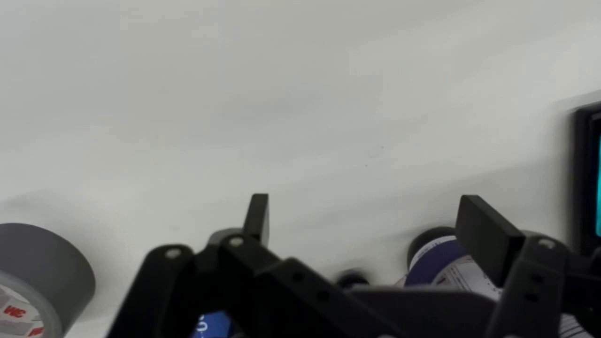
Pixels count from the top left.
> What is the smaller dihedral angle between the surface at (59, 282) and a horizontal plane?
88 deg.
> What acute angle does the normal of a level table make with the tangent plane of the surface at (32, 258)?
4 deg.
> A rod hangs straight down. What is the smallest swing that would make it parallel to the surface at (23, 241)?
4 deg.
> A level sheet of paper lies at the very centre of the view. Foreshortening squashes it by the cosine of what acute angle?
24 deg.
